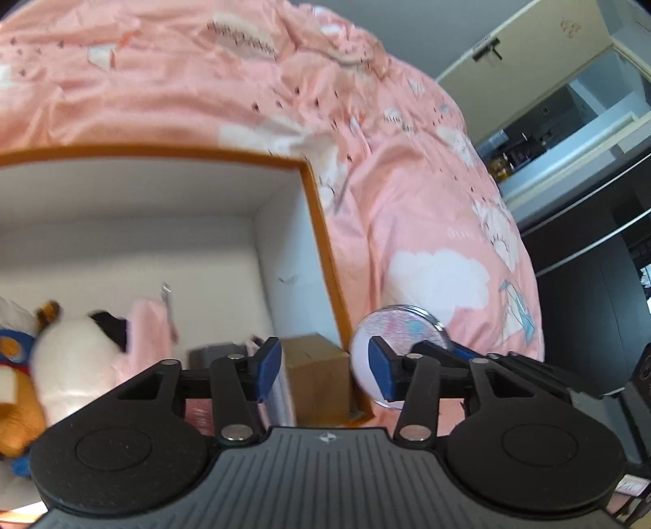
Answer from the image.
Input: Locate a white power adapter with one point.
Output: White power adapter not found
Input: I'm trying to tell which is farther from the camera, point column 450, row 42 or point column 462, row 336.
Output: point column 450, row 42
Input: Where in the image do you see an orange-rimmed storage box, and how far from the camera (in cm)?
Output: column 321, row 227, 24 centimeters
